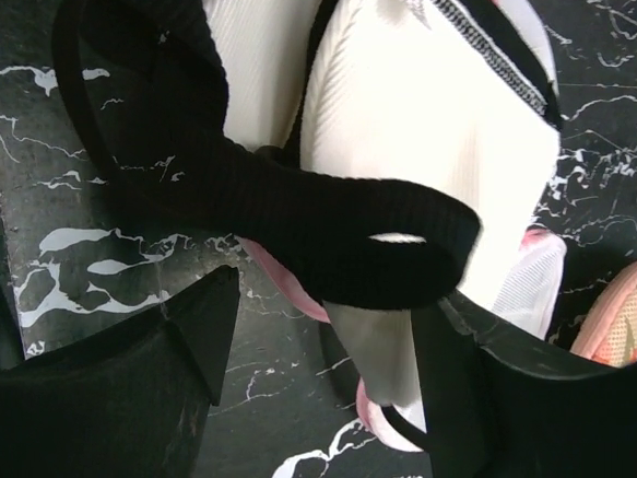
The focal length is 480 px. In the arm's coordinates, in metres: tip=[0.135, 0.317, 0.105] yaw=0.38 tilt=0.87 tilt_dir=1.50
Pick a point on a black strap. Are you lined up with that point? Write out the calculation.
Black strap: at (311, 214)
Going straight down, the gripper lands at: (321, 276)
Offset right in the image ≈ -0.022 m
Offset up in the image ≈ 0.024 m
Image right, in the arm's axes = (cos(yaw), sin(yaw)) = (cos(0.38), sin(0.38)) = (0.929, 0.371)
Image up, in the arm's axes = (-sin(yaw), cos(yaw)) = (-0.371, 0.929)
Move = offset right × image right + offset up × image up = -0.022 × (0.929, 0.371) + 0.024 × (-0.371, 0.929) = (-0.029, 0.014) m
New position = tip + move = (0.135, 0.317) + (-0.029, 0.014) = (0.106, 0.331) m
Length of the move = √((-0.029)² + 0.014²) = 0.032 m
Lined up (within 0.02 m)? 0.032 ≥ 0.02, so no
